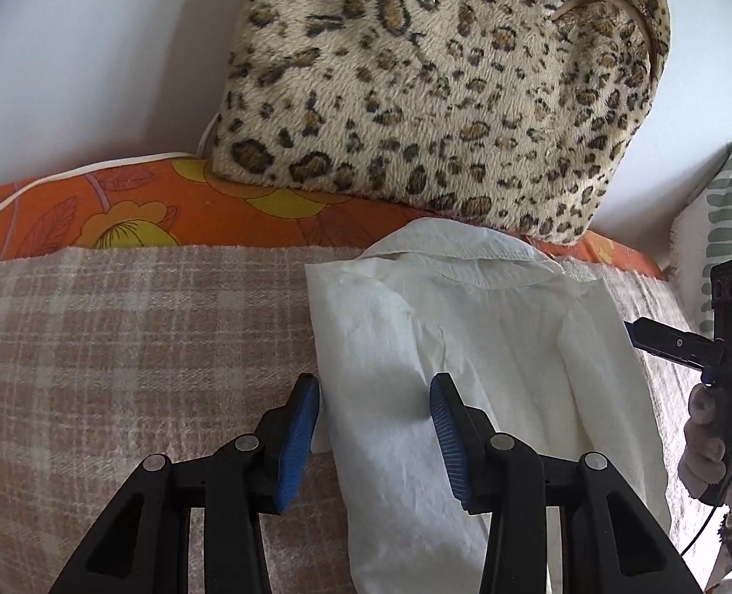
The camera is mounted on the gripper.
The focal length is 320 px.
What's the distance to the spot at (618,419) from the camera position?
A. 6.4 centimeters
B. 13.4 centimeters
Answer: B
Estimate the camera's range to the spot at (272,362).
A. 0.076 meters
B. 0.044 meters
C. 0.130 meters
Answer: C
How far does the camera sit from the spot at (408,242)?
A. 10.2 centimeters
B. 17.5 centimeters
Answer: B
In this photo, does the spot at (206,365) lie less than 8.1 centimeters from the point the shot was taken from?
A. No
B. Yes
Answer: A
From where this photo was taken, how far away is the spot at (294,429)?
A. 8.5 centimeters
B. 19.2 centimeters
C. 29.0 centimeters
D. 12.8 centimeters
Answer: A
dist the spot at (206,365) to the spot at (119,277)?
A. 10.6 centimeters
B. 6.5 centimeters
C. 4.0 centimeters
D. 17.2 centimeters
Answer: B
